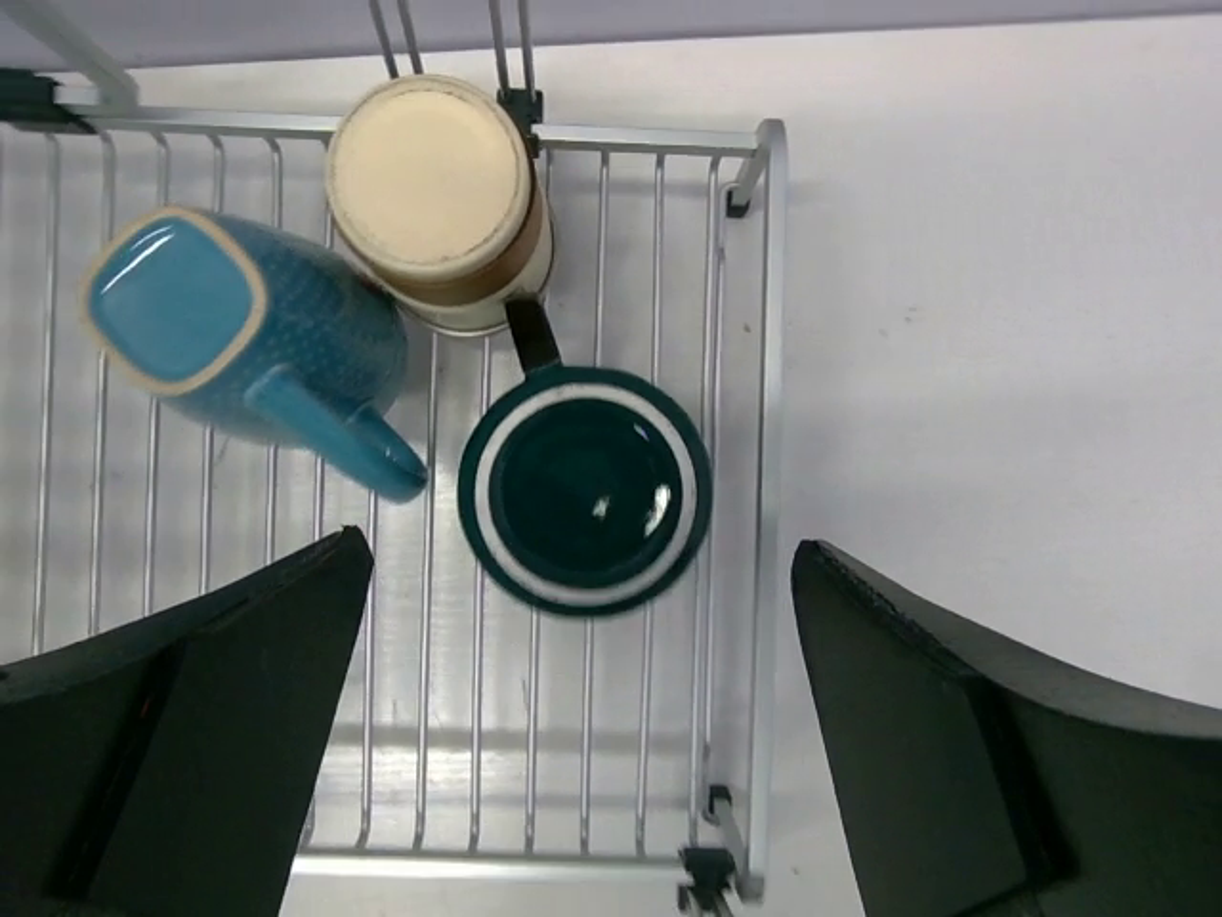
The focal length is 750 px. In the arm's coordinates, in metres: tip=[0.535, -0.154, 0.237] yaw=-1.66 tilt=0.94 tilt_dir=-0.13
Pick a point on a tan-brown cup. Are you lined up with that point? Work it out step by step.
Tan-brown cup: at (434, 195)
Spot straight below the gripper: (575, 534)
Gap right in the image ~ -0.046 m
Gap up in the image ~ 0.105 m
Image right, in the arm's axes = (cos(yaw), sin(yaw)) = (cos(-1.66), sin(-1.66)) = (-0.089, -0.996)
Image up, in the arm's axes = (-sin(yaw), cos(yaw)) = (0.996, -0.089)
Move = gap right * image right + gap up * image up = -0.046 * (-0.089, -0.996) + 0.105 * (0.996, -0.089) = (0.109, 0.036) m
New position = tip + move = (0.535, -0.154) + (0.109, 0.036) = (0.644, -0.118) m
Distance to move = sqrt(0.109**2 + 0.036**2) = 0.115 m
Lined up (within 0.02 m)? 0.115 >= 0.02, so no
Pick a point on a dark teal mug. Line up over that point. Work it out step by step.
Dark teal mug: at (587, 472)
Spot straight below the gripper: (575, 534)
Gap right in the image ~ 0.003 m
Gap up in the image ~ 0.019 m
Image right, in the arm's axes = (cos(yaw), sin(yaw)) = (cos(-1.66), sin(-1.66)) = (-0.089, -0.996)
Image up, in the arm's axes = (-sin(yaw), cos(yaw)) = (0.996, -0.089)
Move = gap right * image right + gap up * image up = 0.003 * (-0.089, -0.996) + 0.019 * (0.996, -0.089) = (0.019, -0.005) m
New position = tip + move = (0.535, -0.154) + (0.019, -0.005) = (0.554, -0.159) m
Distance to move = sqrt(0.019**2 + (-0.005)**2) = 0.01965 m
Already lined up (within 0.02 m)? 0.01965 < 0.02, so yes
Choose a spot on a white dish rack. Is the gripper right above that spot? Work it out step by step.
White dish rack: at (516, 744)
Spot straight below the gripper: (575, 534)
Gap right in the image ~ -0.026 m
Gap up in the image ~ -0.109 m
Image right, in the arm's axes = (cos(yaw), sin(yaw)) = (cos(-1.66), sin(-1.66)) = (-0.089, -0.996)
Image up, in the arm's axes = (-sin(yaw), cos(yaw)) = (0.996, -0.089)
Move = gap right * image right + gap up * image up = -0.026 * (-0.089, -0.996) + (-0.109) * (0.996, -0.089) = (-0.106, 0.036) m
New position = tip + move = (0.535, -0.154) + (-0.106, 0.036) = (0.429, -0.118) m
Distance to move = sqrt((-0.106)**2 + 0.036**2) = 0.112 m
Lined up (within 0.02 m)? 0.112 >= 0.02, so no
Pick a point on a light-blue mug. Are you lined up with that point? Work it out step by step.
Light-blue mug: at (231, 316)
Spot straight below the gripper: (575, 534)
Gap right in the image ~ -0.100 m
Gap up in the image ~ 0.062 m
Image right, in the arm's axes = (cos(yaw), sin(yaw)) = (cos(-1.66), sin(-1.66)) = (-0.089, -0.996)
Image up, in the arm's axes = (-sin(yaw), cos(yaw)) = (0.996, -0.089)
Move = gap right * image right + gap up * image up = -0.100 * (-0.089, -0.996) + 0.062 * (0.996, -0.089) = (0.071, 0.094) m
New position = tip + move = (0.535, -0.154) + (0.071, 0.094) = (0.606, -0.060) m
Distance to move = sqrt(0.071**2 + 0.094**2) = 0.118 m
Lined up (within 0.02 m)? 0.118 >= 0.02, so no
